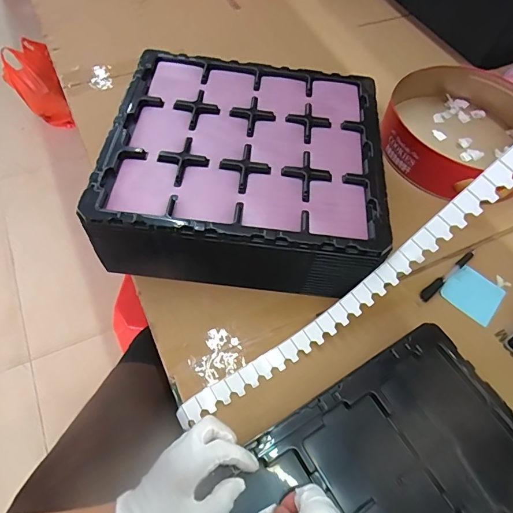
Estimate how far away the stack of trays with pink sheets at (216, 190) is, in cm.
58.1
